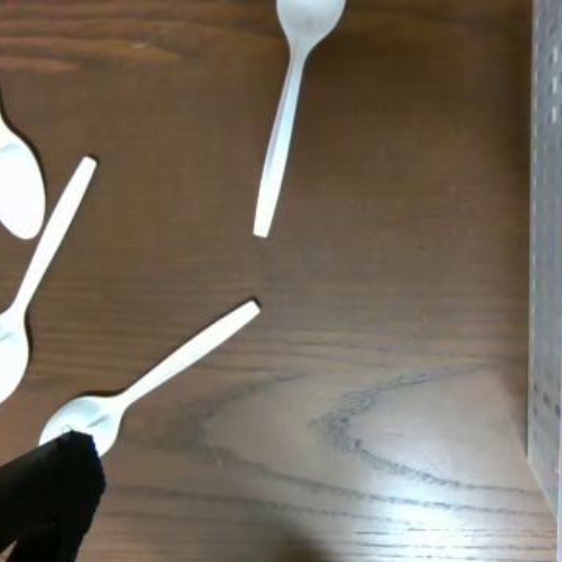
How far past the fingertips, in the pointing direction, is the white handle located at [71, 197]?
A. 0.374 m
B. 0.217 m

B

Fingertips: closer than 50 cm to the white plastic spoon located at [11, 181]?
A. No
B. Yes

B

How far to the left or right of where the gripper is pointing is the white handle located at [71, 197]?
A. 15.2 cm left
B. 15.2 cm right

A

